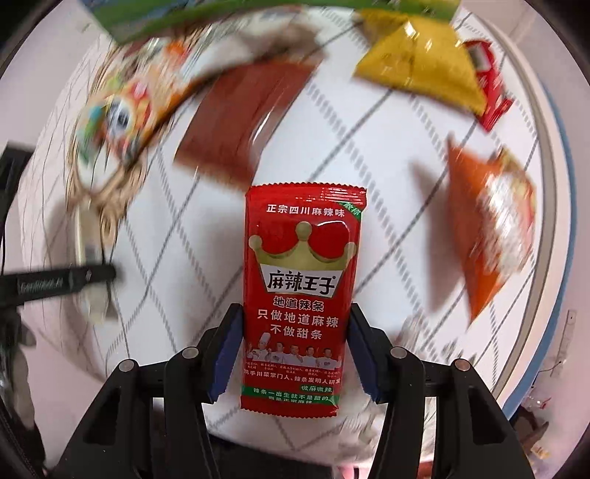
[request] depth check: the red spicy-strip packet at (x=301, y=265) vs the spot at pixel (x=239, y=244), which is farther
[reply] The spot at pixel (x=239, y=244).
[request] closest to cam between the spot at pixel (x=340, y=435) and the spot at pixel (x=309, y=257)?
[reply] That's the spot at pixel (x=309, y=257).
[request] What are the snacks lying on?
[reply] A white surface with a criss-cross line pattern
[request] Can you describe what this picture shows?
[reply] A black gripper is positioned around a red snack packet with Chinese writing, with several other colourful packets spread around it on a patterned white surface.
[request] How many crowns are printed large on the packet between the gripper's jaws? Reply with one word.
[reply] One
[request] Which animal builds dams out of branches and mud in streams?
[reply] The beaver
